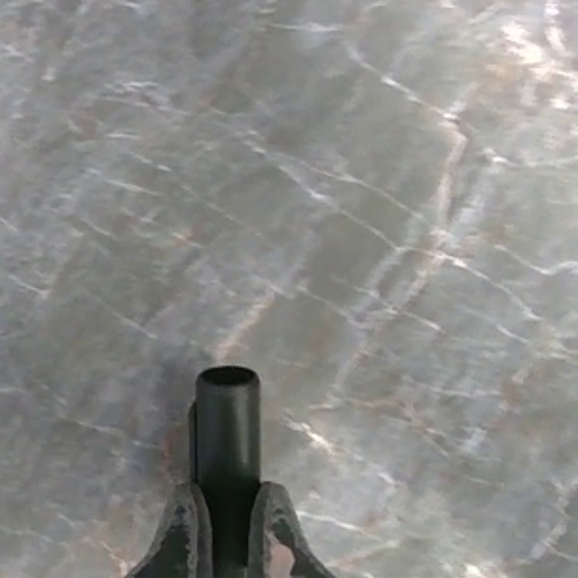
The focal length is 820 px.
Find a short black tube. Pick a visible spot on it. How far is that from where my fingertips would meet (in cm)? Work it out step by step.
Where the fingertips would meet: pixel (235, 505), depth ≈ 14.9 cm
Short black tube: pixel (228, 431), depth ≈ 13.3 cm
Forward = object depth - fingertip depth = 13.3 - 14.9 = -1.6 cm
Right of the fingertips ≈ -0.1 cm
Down from the fingertips ≈ -1.4 cm
Total distance = √(forward² + right² + down²) = √((-1.6)² + (-0.1)² + (-1.4)²) = 2.1 cm
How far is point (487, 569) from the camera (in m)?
0.174
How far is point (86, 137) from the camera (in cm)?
13.2
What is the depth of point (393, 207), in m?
0.142
